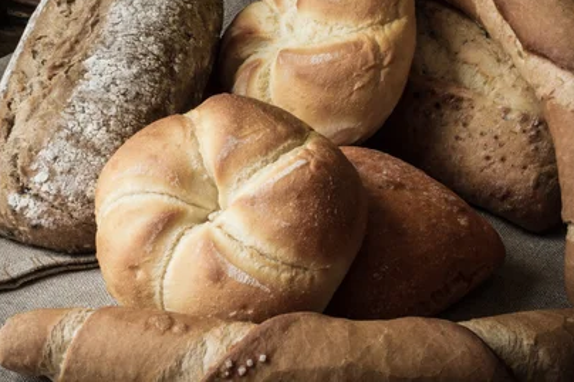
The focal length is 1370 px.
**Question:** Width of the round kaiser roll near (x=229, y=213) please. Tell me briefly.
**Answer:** About 9.5cm across.

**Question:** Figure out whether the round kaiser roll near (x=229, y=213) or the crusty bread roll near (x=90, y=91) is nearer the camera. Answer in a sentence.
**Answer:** The round kaiser roll is the nearer one.

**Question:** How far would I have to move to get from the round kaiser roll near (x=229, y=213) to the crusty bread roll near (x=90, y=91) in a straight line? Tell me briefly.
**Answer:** About 10.9cm.

